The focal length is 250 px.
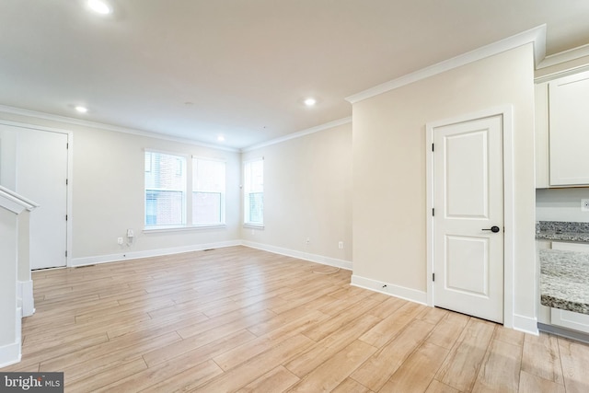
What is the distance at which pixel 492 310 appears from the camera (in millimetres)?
2361

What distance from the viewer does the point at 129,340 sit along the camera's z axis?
6.90ft

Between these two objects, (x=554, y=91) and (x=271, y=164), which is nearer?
(x=554, y=91)

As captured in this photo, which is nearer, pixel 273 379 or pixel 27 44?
pixel 273 379

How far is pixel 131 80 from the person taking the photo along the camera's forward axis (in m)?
3.05

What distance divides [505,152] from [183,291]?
389cm

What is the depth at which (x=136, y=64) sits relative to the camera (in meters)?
2.70

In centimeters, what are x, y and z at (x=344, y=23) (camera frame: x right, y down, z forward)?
(42, -145, 208)

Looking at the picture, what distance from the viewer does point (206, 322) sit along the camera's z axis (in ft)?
7.93

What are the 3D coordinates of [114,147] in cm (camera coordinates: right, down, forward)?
(-355, -96, 492)

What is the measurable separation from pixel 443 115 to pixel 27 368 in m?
4.14

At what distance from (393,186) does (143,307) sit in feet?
10.5

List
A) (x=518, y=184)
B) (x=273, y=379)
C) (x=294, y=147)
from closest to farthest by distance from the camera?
1. (x=273, y=379)
2. (x=518, y=184)
3. (x=294, y=147)

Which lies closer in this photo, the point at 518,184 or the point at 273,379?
the point at 273,379

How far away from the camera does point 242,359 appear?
185 centimetres

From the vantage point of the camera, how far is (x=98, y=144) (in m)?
4.76

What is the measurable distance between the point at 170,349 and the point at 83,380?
0.53 meters

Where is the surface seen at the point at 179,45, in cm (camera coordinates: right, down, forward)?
(-110, -144, 238)

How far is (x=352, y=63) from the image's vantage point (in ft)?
8.77

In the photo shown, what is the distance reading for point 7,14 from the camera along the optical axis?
78.0 inches

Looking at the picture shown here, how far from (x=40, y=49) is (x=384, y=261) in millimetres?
4323

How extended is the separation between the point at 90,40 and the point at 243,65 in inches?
54.6

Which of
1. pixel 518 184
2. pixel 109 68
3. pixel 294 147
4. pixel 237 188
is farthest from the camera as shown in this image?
pixel 237 188
